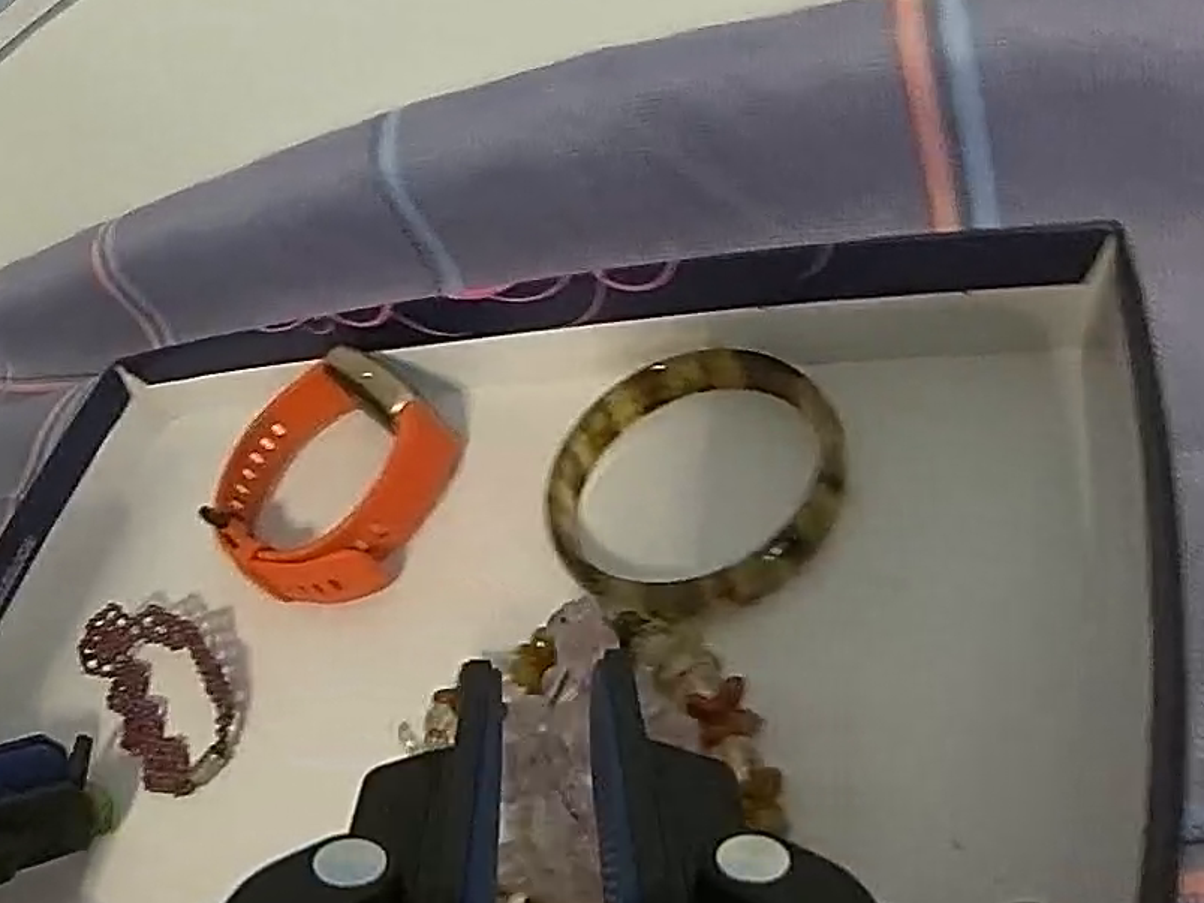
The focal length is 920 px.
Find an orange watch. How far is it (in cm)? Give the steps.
Location: (351, 557)
Endpoints: (264, 590), (397, 373)
Size in the image = sqrt((397 - 264)**2 + (590 - 373)**2) = 255 px
Actual size ~ 6.0 cm
Depth = focal length * actual size / size in the image = 920 * 6.0 / 255 = 21.6 cm
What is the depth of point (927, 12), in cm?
18.9
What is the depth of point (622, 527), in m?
0.185
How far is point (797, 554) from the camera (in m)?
0.159
